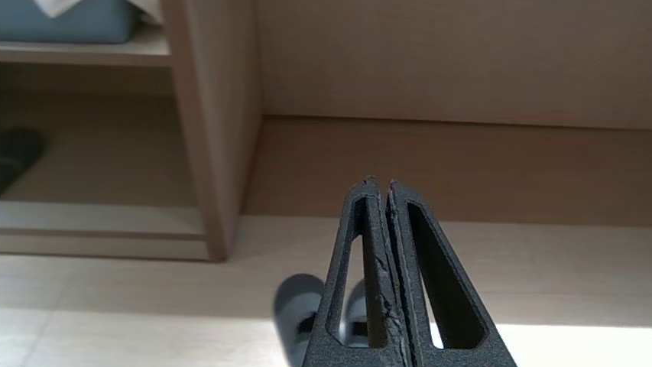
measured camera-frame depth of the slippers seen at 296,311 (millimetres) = 802
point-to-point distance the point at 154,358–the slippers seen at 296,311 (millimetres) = 251
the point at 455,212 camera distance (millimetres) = 1077
